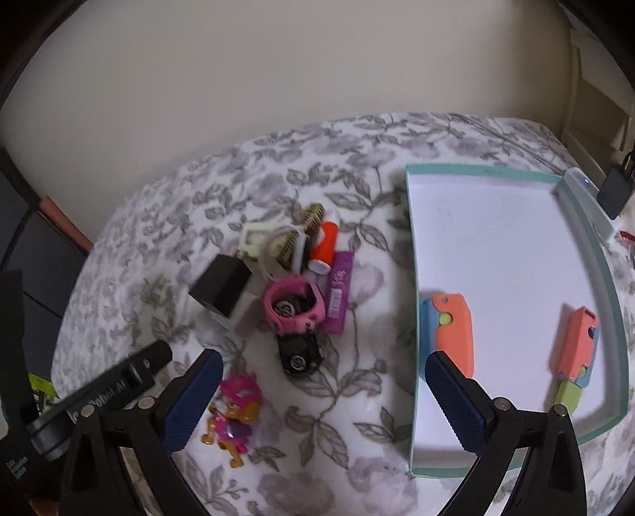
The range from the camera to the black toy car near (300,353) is 18.7 centimeters.
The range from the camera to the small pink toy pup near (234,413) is 16.3 centimeters.
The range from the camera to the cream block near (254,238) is 25.8 centimeters.
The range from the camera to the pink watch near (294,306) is 20.0 centimeters.
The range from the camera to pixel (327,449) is 15.7 centimeters.
